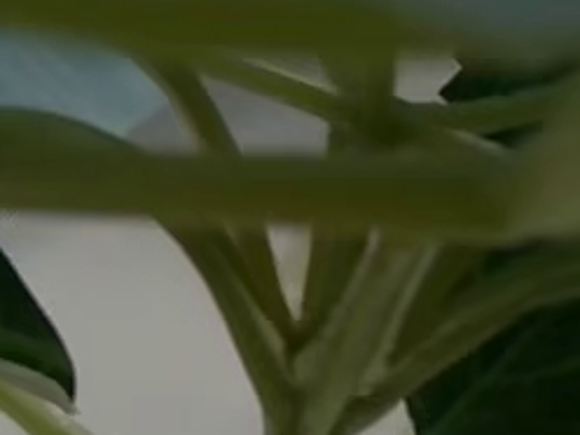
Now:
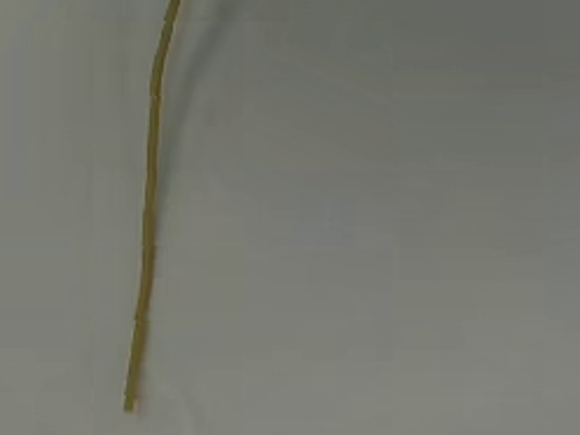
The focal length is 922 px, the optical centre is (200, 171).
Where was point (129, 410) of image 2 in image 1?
out of view
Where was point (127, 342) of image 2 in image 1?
out of view
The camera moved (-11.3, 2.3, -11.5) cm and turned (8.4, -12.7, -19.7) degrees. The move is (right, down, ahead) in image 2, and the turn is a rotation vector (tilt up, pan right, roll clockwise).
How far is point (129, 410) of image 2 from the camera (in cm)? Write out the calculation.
Match in image 1: out of view, so can't triangulate
Depth by eye ~ 25.8 cm
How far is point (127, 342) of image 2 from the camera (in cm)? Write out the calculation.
Match in image 1: out of view, so can't triangulate
Depth by eye ~ 25.7 cm
